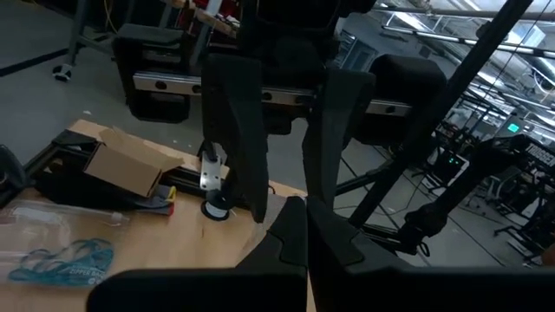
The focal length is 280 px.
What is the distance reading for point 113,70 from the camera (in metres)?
3.021

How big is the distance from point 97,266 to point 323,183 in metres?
0.402

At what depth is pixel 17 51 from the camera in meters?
2.436

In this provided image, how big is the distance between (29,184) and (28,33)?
11.499 feet

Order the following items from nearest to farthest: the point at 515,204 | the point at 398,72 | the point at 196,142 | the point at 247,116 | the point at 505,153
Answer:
the point at 247,116 < the point at 398,72 < the point at 505,153 < the point at 196,142 < the point at 515,204

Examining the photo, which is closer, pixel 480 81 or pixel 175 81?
pixel 175 81

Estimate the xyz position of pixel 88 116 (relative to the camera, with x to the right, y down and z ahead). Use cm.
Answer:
(-142.8, -31.3, 207.5)

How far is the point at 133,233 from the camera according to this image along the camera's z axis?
476mm

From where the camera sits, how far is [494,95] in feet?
14.754

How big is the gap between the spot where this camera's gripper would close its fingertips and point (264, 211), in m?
0.026

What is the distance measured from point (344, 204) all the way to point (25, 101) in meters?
2.755

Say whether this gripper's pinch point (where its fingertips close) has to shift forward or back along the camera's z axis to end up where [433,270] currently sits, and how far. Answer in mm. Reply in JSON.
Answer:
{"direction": "back", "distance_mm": 74}

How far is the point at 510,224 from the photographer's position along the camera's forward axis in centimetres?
463.5

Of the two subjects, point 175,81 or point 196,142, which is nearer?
point 175,81

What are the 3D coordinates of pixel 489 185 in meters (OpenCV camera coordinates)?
(3.967, 0.518, 5.243)

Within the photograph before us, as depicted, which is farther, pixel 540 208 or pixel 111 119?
pixel 540 208

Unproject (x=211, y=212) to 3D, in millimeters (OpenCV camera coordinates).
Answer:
(-148, 118, 611)

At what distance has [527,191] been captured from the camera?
4.624 meters

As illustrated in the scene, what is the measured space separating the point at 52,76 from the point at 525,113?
6133 millimetres

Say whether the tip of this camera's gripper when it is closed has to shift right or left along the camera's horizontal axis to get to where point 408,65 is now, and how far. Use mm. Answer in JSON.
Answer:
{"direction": "right", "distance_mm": 67}

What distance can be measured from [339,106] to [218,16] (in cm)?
264.3

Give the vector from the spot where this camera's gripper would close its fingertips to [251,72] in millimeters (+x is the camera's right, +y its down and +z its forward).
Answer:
(-24, -63, 34)

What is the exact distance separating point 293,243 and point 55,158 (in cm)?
62.6

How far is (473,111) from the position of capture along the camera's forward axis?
466.8 centimetres

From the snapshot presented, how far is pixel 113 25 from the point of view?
3434 millimetres

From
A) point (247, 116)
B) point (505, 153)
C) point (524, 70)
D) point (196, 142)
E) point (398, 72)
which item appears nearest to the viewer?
point (247, 116)

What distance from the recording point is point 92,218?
460 millimetres
